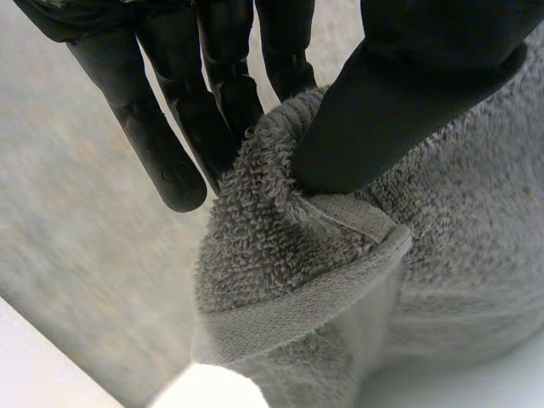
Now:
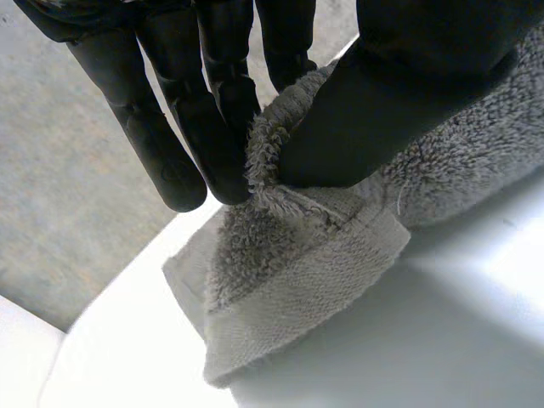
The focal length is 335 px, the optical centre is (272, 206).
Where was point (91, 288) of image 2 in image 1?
[164, 377]
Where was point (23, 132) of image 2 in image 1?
[133, 242]
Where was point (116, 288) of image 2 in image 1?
[190, 383]
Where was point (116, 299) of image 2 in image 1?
[193, 396]
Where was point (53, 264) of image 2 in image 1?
[137, 354]
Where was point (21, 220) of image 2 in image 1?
[119, 314]
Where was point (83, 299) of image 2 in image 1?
[156, 387]
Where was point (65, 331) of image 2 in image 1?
out of view
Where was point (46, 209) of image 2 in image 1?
[139, 305]
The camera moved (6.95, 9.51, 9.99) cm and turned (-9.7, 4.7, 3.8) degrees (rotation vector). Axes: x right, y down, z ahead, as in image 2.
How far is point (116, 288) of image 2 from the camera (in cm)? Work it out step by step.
In image 1: (190, 383)
Lens distortion: small
Without the rotation = (190, 383) rotated by (9.7, -4.7, -3.8) degrees = (177, 324)
Disparity in x = 177 − 116 = 61 px
Pixels from centre = 177 − 272 = -95 px
Depth = (focal length × move right − pixels from centre × move ahead) ÷ disparity = (335 × 6.95 − (-95) × 9.99) ÷ 61 = (2328.25 − (-949.05)) ÷ 61 = 3277.3 ÷ 61 = 53.7 cm
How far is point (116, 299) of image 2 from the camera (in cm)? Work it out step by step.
In image 1: (193, 396)
Lens distortion: small
Without the rotation = (193, 396) rotated by (9.7, -4.7, -3.8) degrees = (181, 335)
Disparity in x = 181 − 116 = 65 px
Pixels from centre = 181 − 272 = -91 px
Depth = (focal length × move right − pixels from centre × move ahead) ÷ disparity = (335 × 6.95 − (-91) × 9.99) ÷ 65 = (2328.25 − (-909.09)) ÷ 65 = 3237.34 ÷ 65 = 49.8 cm
